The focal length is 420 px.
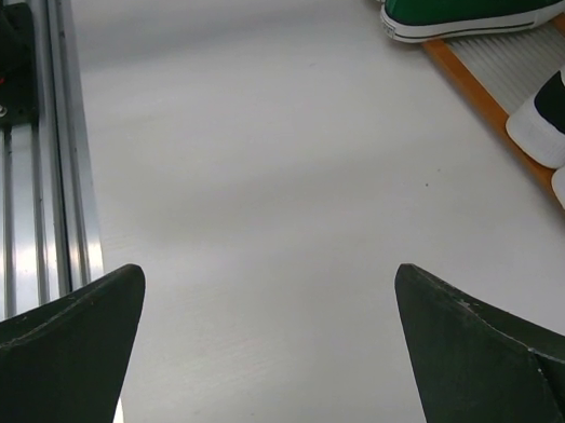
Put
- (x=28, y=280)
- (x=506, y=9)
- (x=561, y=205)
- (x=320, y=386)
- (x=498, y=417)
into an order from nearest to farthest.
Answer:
1. (x=498, y=417)
2. (x=320, y=386)
3. (x=28, y=280)
4. (x=561, y=205)
5. (x=506, y=9)

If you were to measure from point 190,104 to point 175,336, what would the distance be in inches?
10.37

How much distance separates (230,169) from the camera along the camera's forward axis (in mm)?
448

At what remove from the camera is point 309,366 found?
0.356 metres

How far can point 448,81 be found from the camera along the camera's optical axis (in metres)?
0.506

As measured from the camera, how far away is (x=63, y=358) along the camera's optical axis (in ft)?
0.301

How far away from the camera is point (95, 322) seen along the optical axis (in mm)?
108

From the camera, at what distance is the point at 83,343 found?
0.331ft

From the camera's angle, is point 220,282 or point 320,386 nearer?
point 320,386

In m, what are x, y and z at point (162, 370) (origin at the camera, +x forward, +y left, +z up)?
(0.355, 0.102, -0.135)

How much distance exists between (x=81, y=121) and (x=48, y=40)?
147 mm

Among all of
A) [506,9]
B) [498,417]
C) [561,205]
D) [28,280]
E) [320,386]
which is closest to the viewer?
[498,417]

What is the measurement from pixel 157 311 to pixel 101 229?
0.105m

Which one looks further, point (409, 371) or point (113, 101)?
point (113, 101)

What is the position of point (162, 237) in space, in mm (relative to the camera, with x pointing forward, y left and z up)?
(412, 117, -26)

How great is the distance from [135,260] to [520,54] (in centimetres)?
50.8

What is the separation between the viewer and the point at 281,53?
527 millimetres

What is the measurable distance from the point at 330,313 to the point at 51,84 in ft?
1.376

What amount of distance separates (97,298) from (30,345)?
30 mm

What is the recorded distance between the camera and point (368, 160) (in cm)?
45.4

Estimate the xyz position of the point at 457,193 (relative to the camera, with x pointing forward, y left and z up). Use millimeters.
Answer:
(435, -179, 18)

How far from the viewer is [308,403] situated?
0.343 metres

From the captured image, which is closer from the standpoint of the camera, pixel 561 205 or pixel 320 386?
pixel 320 386
